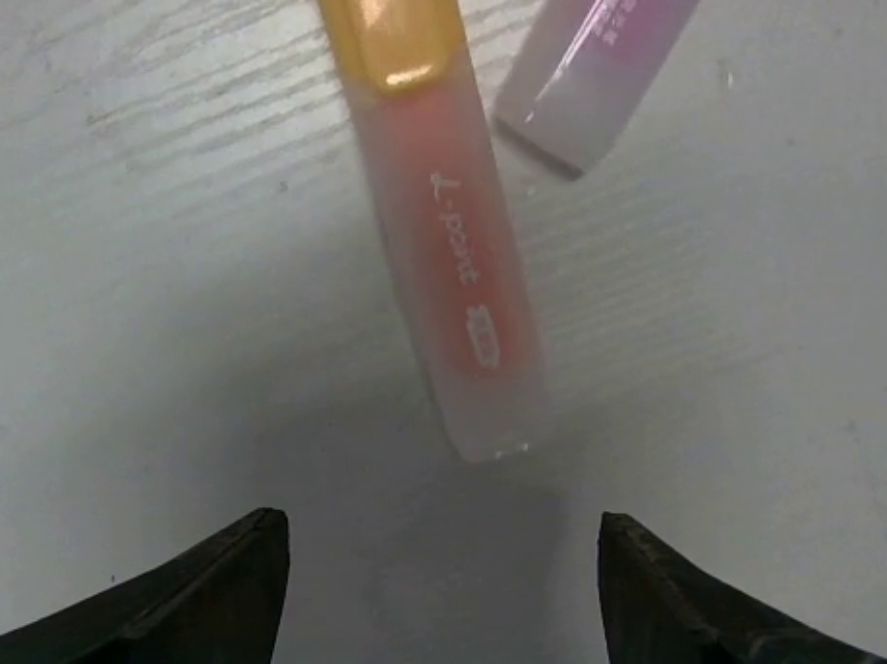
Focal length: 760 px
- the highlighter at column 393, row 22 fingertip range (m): 0.09
